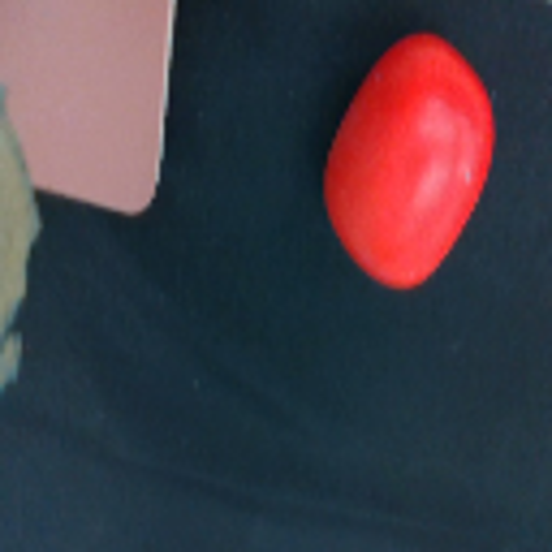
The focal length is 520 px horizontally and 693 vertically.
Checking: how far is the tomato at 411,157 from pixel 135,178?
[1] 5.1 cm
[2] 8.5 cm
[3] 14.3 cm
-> [2]
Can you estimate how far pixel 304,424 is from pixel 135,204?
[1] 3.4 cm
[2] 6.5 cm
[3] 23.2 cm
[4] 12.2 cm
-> [4]
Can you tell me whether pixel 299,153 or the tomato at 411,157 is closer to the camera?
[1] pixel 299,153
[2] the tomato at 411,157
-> [2]
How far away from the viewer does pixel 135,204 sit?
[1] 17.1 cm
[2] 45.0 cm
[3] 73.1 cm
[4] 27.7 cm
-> [1]
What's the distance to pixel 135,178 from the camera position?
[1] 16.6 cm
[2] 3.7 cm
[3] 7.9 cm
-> [1]
